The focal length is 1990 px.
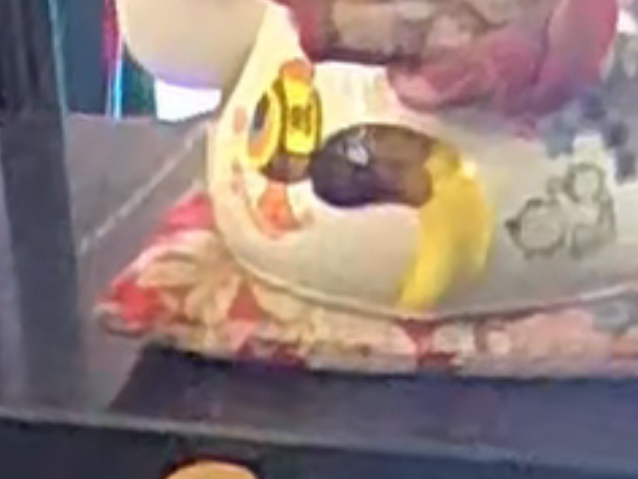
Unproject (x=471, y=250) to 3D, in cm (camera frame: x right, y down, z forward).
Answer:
(4.9, 0.3, 65.4)

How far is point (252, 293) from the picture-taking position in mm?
690

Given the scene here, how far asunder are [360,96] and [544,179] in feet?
0.21

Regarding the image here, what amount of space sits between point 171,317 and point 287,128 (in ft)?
0.25

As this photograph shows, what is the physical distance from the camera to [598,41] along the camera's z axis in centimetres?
62.6

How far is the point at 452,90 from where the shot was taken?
0.62 meters

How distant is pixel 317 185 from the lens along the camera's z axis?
66.7cm

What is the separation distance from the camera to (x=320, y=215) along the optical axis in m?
0.67

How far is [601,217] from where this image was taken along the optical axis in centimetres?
66.0

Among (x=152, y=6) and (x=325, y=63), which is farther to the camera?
(x=152, y=6)

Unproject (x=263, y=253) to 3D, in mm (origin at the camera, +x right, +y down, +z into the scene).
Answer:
(-19, 5, 688)

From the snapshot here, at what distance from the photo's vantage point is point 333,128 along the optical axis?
2.161ft

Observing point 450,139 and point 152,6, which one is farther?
point 152,6

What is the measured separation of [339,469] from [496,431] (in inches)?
2.09

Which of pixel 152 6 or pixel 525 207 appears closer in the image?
pixel 525 207

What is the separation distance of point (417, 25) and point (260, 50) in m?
0.07

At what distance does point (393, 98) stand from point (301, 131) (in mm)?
51

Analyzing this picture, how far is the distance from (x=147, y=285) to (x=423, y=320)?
0.10 meters

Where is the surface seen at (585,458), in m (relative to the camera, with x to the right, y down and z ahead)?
(0.083, 0.069, 0.634)

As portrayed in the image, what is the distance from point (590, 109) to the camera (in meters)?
0.64

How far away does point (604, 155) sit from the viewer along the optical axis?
2.132 ft
